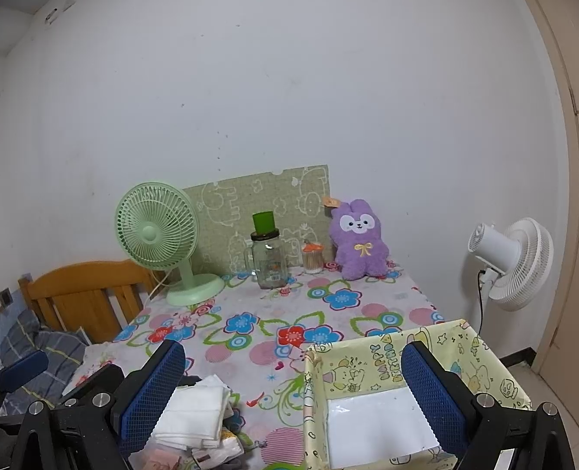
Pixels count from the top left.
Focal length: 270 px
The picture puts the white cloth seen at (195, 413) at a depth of 21.6 centimeters.
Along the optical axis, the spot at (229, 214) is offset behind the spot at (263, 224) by 13.1 centimeters.
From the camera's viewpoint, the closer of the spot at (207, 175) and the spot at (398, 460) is the spot at (398, 460).
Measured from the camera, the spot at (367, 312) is 48.6 centimeters away.
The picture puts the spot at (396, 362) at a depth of 26.7 centimeters.
